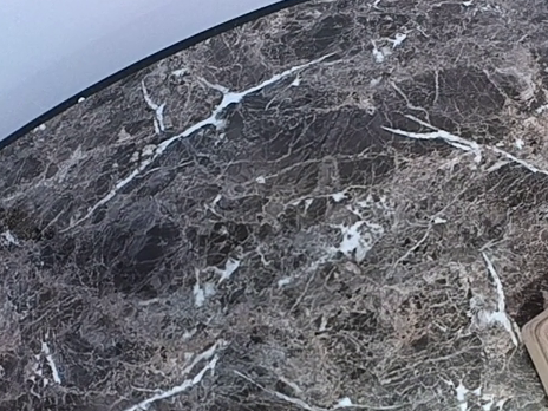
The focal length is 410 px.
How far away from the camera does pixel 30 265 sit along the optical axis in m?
0.33

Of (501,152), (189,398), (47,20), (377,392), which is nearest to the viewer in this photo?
(377,392)

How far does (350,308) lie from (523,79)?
0.25m

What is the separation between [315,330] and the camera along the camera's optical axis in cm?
26.4

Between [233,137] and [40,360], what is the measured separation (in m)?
0.25

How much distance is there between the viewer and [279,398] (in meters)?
0.25

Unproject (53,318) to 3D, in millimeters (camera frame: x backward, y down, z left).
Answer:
(-303, 95, 189)

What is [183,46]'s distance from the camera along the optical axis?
39.5cm

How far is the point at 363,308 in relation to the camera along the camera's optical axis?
0.26 m

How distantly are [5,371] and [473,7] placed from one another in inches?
22.34

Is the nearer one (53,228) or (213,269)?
(213,269)

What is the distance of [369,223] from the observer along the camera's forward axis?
0.931 ft

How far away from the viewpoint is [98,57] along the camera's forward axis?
381 mm

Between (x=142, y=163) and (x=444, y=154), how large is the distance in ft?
0.82

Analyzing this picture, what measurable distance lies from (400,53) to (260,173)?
16.6 cm

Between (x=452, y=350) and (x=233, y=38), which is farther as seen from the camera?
(x=233, y=38)

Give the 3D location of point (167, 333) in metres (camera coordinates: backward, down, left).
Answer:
(-0.282, 0.094, 0.079)

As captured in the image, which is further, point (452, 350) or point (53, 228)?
point (53, 228)

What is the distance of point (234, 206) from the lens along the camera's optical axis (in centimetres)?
30.8

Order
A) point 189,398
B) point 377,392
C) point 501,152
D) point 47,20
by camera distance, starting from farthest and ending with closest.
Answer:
point 47,20, point 501,152, point 189,398, point 377,392

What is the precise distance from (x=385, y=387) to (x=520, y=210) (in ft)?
0.53

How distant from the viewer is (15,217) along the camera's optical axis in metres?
0.35

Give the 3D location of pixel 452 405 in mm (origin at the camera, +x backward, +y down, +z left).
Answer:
(-227, 131, -118)
